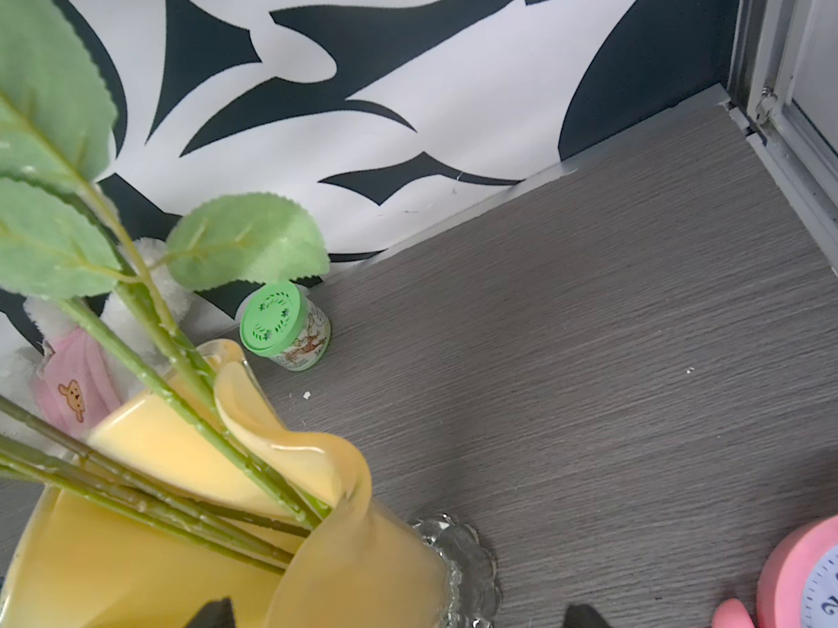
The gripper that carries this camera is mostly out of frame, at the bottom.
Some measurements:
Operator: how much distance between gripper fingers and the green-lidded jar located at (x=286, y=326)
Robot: approx. 0.342 m
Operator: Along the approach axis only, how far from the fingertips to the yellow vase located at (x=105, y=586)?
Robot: approx. 0.056 m
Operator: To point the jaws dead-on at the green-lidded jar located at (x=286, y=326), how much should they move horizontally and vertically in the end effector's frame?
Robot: left by 0.117 m / down by 0.070 m
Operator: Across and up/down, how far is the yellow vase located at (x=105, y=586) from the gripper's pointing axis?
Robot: left by 0.116 m / down by 0.059 m
